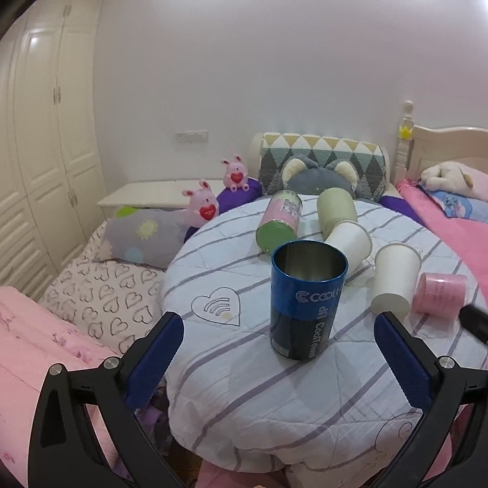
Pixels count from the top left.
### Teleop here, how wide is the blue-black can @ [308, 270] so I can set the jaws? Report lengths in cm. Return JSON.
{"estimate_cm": 5.9}

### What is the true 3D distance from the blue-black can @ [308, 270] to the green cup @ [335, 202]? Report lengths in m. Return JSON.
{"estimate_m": 0.228}

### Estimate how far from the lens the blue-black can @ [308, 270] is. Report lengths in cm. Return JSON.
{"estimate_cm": 22.9}

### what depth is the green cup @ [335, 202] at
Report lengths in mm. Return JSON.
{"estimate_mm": 417}

